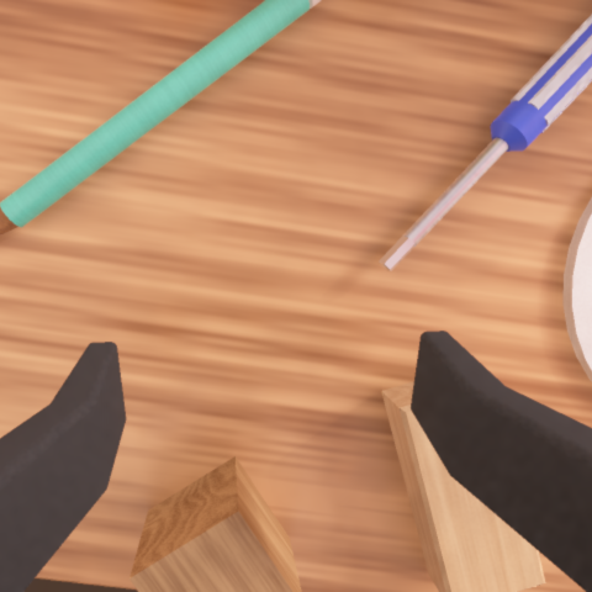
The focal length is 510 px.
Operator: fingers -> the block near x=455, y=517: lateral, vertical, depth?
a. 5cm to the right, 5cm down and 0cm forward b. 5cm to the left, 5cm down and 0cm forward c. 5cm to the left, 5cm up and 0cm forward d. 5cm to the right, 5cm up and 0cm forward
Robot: a
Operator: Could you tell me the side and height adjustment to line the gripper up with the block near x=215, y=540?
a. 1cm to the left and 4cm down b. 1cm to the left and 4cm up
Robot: a
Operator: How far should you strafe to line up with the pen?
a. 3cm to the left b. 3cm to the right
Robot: a
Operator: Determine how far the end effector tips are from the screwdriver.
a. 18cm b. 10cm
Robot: b
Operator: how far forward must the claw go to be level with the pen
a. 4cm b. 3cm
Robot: a
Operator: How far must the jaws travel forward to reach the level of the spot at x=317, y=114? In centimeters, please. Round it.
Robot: 5cm
